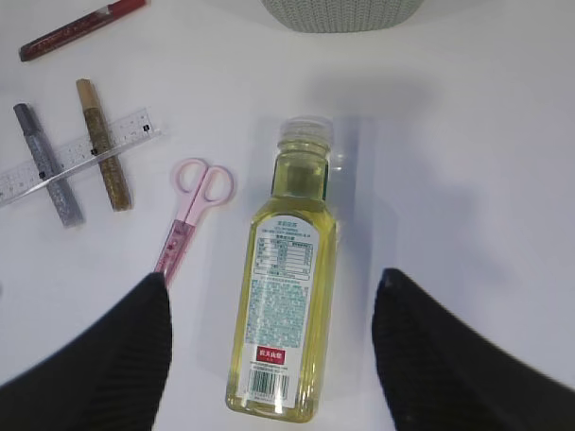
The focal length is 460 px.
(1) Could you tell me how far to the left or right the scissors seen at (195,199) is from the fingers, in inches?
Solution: Left 2.3 in.
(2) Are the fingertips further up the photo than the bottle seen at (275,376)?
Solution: Yes.
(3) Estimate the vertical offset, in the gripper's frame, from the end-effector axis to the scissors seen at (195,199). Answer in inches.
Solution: Down 3.8 in.
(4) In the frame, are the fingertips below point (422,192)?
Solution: Yes.
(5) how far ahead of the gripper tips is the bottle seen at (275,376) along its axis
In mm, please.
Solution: 115 mm.
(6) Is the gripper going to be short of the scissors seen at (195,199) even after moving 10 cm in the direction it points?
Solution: Yes.
